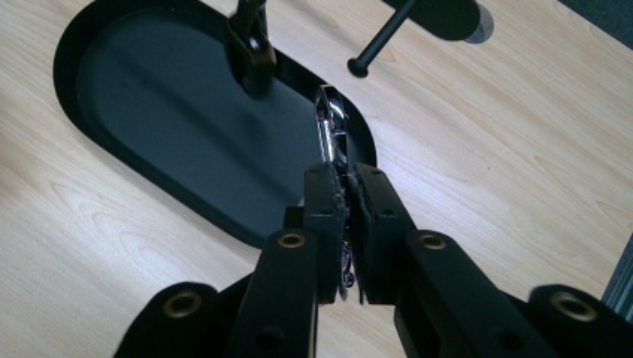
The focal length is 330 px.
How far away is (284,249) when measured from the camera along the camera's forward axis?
0.071 meters

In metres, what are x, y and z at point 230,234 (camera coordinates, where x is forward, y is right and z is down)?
(0.280, -0.073, 0.048)

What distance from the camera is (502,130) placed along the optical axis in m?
0.325

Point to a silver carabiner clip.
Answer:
(330, 130)

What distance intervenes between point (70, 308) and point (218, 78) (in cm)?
23.8

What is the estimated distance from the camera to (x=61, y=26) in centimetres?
30.5

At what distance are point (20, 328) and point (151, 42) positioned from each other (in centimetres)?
27.1

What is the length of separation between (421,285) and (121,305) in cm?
29.5

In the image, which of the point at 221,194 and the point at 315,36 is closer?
the point at 221,194

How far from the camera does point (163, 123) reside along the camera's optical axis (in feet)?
0.984

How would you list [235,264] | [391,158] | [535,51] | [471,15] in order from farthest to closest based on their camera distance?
[535,51], [391,158], [235,264], [471,15]

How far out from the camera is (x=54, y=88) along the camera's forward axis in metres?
0.296

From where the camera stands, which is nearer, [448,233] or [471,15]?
[471,15]

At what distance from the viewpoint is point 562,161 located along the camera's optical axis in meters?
0.325

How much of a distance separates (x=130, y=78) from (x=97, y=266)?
0.565 ft

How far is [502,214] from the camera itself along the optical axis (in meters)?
0.312

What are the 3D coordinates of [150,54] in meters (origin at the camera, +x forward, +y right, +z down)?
(0.307, -0.158, -0.119)

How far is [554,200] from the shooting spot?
318 mm
